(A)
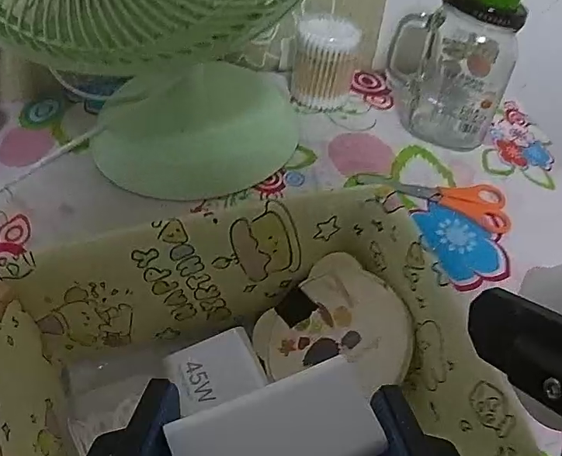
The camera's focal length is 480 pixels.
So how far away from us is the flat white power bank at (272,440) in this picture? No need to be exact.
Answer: 95 millimetres
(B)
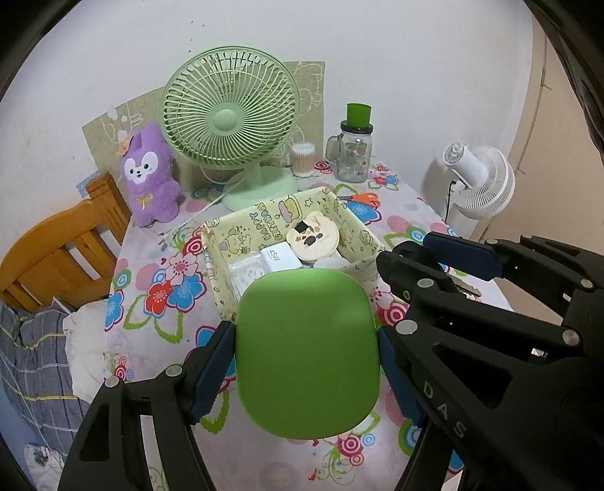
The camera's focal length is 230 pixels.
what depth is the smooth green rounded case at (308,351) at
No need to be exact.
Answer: 105 millimetres
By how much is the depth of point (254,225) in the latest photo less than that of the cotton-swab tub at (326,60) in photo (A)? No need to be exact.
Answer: 66 millimetres
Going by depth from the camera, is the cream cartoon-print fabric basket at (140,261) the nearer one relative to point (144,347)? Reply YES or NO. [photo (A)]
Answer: YES
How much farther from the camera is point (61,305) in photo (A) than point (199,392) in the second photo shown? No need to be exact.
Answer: 136 millimetres
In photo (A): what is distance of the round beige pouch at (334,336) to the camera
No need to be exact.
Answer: 217 millimetres
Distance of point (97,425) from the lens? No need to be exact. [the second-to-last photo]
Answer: 211 millimetres
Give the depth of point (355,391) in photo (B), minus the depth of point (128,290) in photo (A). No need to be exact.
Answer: -113 millimetres
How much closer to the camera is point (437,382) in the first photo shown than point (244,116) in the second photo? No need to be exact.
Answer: 74 millimetres
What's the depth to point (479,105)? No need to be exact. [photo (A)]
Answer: 364 millimetres
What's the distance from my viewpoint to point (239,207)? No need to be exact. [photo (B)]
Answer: 458 millimetres
